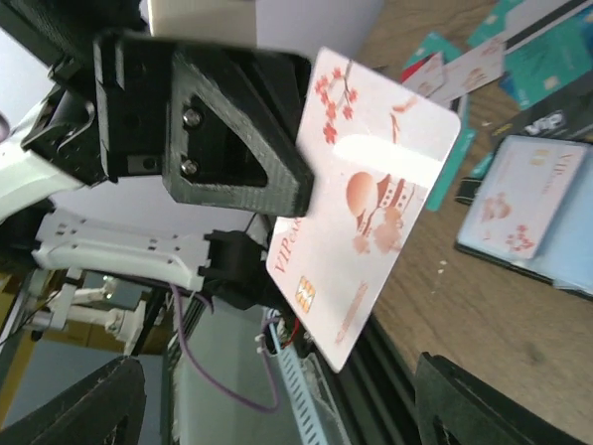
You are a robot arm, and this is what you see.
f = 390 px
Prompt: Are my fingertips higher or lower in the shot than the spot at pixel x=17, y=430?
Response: higher

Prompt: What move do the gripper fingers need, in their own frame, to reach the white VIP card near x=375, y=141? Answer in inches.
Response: 1.0 inches right / 2.0 inches up / 1.2 inches forward

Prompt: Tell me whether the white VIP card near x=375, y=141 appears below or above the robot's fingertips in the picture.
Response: above

